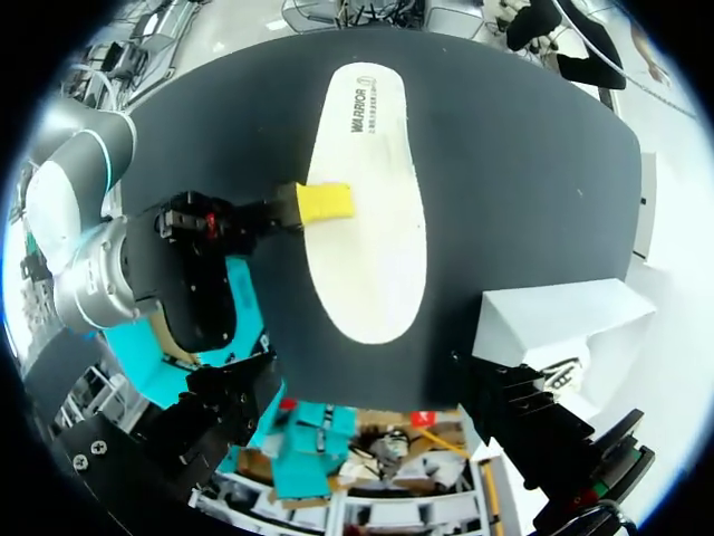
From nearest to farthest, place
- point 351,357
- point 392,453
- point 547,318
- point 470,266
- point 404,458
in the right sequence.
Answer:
point 547,318 → point 470,266 → point 351,357 → point 392,453 → point 404,458

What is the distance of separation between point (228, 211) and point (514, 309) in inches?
13.13

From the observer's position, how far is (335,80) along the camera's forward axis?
0.499 feet

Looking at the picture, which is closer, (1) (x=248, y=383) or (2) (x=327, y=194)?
(1) (x=248, y=383)

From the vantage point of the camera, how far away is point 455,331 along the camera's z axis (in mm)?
357

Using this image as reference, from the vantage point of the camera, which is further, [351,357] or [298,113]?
[351,357]

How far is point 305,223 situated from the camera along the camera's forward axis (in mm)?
137

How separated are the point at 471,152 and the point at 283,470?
1801 mm

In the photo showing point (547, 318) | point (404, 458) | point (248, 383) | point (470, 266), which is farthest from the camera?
point (404, 458)

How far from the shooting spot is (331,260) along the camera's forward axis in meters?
0.155

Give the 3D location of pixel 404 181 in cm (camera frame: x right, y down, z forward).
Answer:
(2.8, -6.5, 15.3)

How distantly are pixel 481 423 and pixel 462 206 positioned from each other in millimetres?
274

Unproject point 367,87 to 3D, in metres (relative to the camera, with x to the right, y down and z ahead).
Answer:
(0.003, -0.160, 0.155)

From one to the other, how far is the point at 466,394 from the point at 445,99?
0.318m

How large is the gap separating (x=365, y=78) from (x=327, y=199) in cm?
13.0

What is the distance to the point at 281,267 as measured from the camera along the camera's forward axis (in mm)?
335

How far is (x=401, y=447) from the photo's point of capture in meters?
1.374

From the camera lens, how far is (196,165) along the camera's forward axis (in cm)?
27.8

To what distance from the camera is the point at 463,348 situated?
0.370 m

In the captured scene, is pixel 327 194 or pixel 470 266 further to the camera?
pixel 470 266

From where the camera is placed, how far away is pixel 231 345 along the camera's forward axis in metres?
0.272

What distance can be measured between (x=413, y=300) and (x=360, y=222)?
0.063 m

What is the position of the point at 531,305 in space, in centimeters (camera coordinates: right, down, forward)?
(23.4, 4.3, 26.8)
